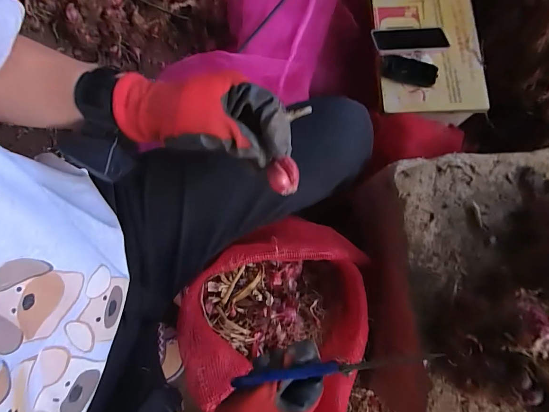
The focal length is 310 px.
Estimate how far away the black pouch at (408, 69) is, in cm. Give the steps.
Edge pixels: (379, 64), (437, 79)
Actual span parallel to the image plane ~ 13.0 cm
Apparent span = sqrt((437 - 379)**2 + (79 - 64)**2) = 60 px
Depth = focal length * actual span / apparent span = 310 * 13.0 / 60 = 67.2 cm
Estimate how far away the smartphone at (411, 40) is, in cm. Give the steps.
Edge pixels: (373, 42), (446, 36)
Actual span parallel to the image plane ~ 16.9 cm
Apparent span = sqrt((446 - 373)**2 + (42 - 36)**2) = 73 px
Depth = focal length * actual span / apparent span = 310 * 16.9 / 73 = 71.8 cm
